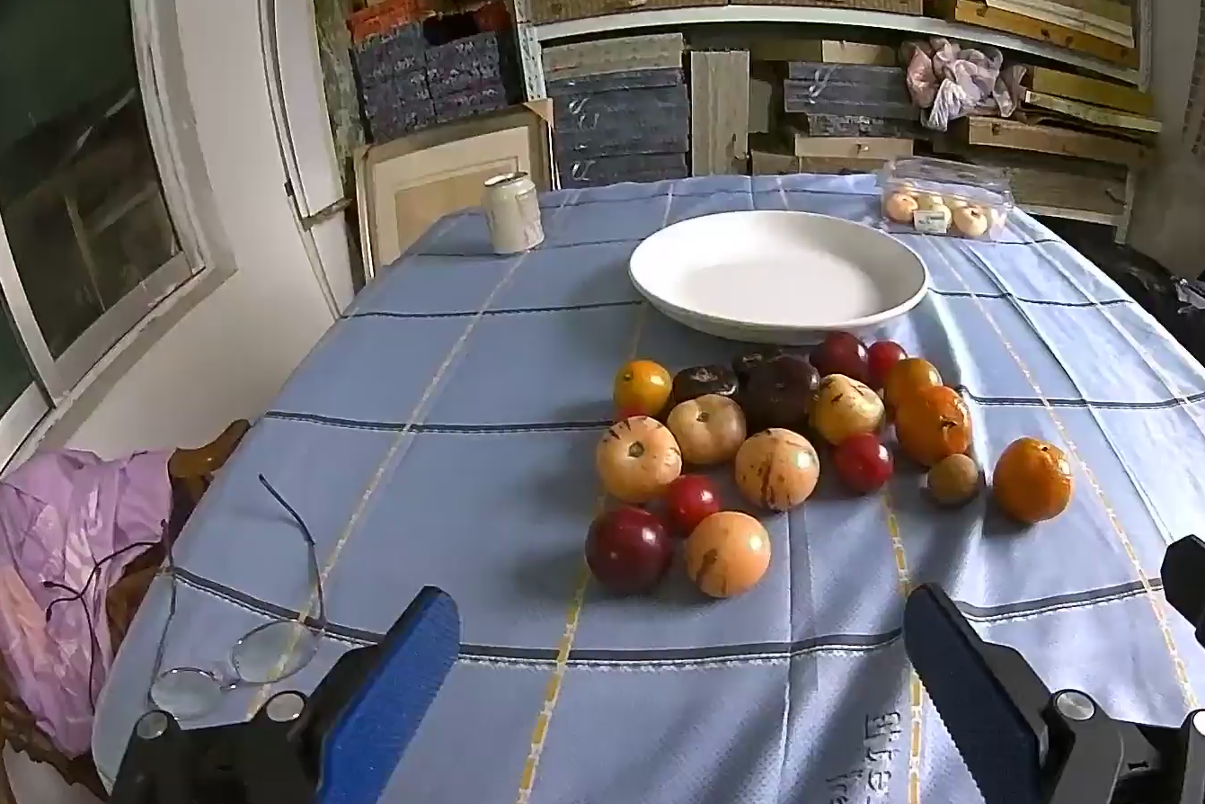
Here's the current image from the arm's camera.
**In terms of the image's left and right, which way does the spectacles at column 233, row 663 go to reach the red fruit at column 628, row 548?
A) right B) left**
A) right

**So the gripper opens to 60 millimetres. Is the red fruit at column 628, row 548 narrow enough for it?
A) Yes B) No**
A) Yes

